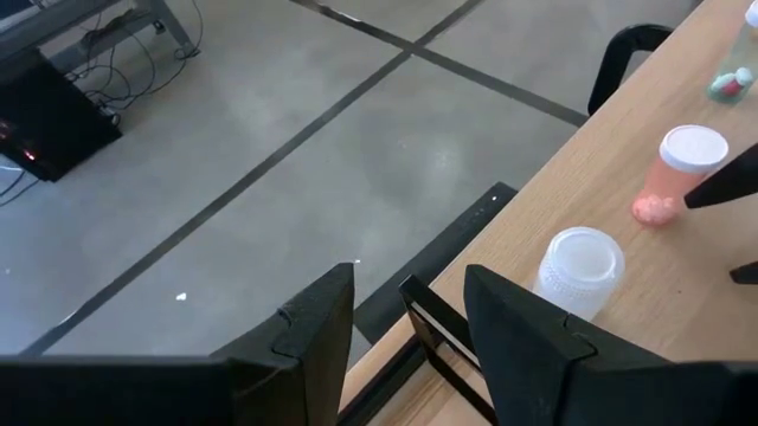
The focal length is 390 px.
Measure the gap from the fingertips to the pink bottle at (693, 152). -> 166 millimeters
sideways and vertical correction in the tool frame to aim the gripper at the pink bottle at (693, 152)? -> 140 millimeters to the right, then 22 millimeters up
